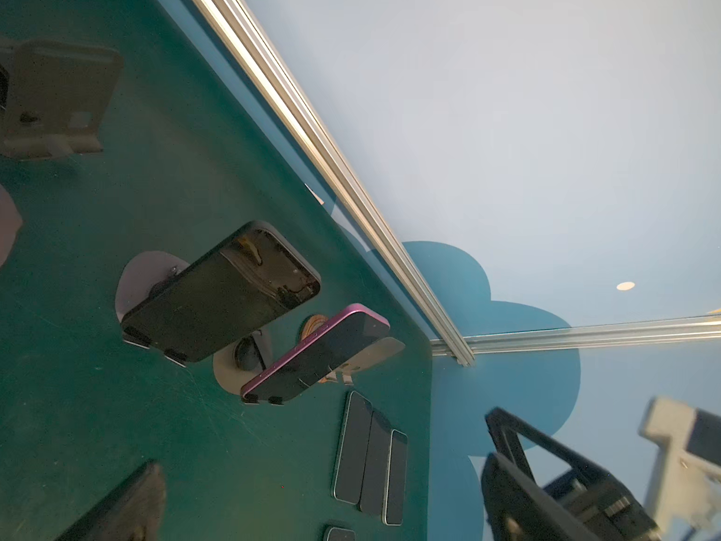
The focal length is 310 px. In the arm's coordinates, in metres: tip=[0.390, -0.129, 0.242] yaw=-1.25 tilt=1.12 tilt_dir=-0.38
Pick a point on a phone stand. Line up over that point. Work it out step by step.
Phone stand: pixel (25, 95)
Where the gripper would land: (61, 428)
Error right in the picture ≈ -0.069 m
Error up in the picture ≈ 0.178 m
Picture right, in the arm's axes = (cos(yaw), sin(yaw)) = (cos(-1.25), sin(-1.25)) = (0.315, -0.949)
Picture up, in the arm's axes = (-sin(yaw), cos(yaw)) = (0.949, 0.315)
Move = error right × picture right + error up × picture up = -0.069 × (0.315, -0.949) + 0.178 × (0.949, 0.315) = (0.147, 0.122) m
Goal = tip + move = (0.390, -0.129) + (0.147, 0.122) = (0.537, -0.007) m
Distance to move = √(0.147² + 0.122²) = 0.191 m
Already lined up (within 0.02 m)? 0.191 ≥ 0.02, so no
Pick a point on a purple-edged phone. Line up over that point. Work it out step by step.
Purple-edged phone: pixel (358, 325)
Where the gripper would land: (61, 428)
Error right in the picture ≈ 0.150 m
Error up in the picture ≈ 0.072 m
Picture right, in the arm's axes = (cos(yaw), sin(yaw)) = (cos(-1.25), sin(-1.25)) = (0.315, -0.949)
Picture up, in the arm's axes = (-sin(yaw), cos(yaw)) = (0.949, 0.315)
Move = error right × picture right + error up × picture up = 0.150 × (0.315, -0.949) + 0.072 × (0.949, 0.315) = (0.116, -0.120) m
Goal = tip + move = (0.390, -0.129) + (0.116, -0.120) = (0.506, -0.249) m
Distance to move = √(0.116² + (-0.120)²) = 0.167 m
Already lined up (within 0.02 m)? 0.167 ≥ 0.02, so no
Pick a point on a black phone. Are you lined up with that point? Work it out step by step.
Black phone: pixel (358, 411)
Where the gripper would land: (61, 428)
Error right in the picture ≈ 0.395 m
Error up in the picture ≈ -0.007 m (measured in the arm's xy plane; from this camera angle, the point appears above the landing spot)
Picture right, in the arm's axes = (cos(yaw), sin(yaw)) = (cos(-1.25), sin(-1.25)) = (0.315, -0.949)
Picture up, in the arm's axes = (-sin(yaw), cos(yaw)) = (0.949, 0.315)
Move = error right × picture right + error up × picture up = 0.395 × (0.315, -0.949) + (-0.007) × (0.949, 0.315) = (0.118, -0.377) m
Goal = tip + move = (0.390, -0.129) + (0.118, -0.377) = (0.508, -0.506) m
Distance to move = √(0.118² + (-0.377)²) = 0.395 m
Lined up (within 0.02 m)? 0.395 ≥ 0.02, so no
